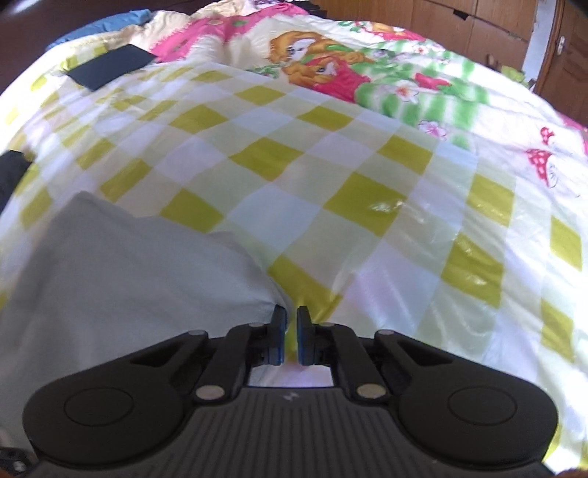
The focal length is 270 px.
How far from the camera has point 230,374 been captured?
0.063 m

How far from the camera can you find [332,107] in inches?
12.79

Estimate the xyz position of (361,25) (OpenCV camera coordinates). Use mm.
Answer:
(223, -690, 628)

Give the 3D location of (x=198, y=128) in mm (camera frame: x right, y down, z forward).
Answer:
(-101, -131, 273)

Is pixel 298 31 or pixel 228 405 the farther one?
pixel 298 31

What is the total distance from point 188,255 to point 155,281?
0.026 meters

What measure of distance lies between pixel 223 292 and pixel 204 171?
0.444 ft

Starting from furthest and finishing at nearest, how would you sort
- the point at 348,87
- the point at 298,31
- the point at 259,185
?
1. the point at 298,31
2. the point at 348,87
3. the point at 259,185

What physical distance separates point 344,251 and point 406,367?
0.427ft

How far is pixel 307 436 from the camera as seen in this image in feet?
0.150

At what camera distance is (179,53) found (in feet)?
1.711

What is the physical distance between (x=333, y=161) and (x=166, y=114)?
0.763 ft

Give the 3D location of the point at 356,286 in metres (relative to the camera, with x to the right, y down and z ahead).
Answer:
(0.044, 0.026, 0.176)

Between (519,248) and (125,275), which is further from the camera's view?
(519,248)

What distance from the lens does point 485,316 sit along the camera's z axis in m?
0.158

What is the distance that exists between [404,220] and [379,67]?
38.3cm

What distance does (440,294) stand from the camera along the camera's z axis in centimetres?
17.3

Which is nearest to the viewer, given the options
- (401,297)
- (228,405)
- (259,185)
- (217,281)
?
(228,405)

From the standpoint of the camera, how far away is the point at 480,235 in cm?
20.2

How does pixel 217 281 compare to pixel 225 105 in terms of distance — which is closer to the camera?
pixel 217 281

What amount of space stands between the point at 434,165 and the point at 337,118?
13.0cm

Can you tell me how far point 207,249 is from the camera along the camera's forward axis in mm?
164

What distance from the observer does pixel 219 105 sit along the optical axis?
12.22 inches
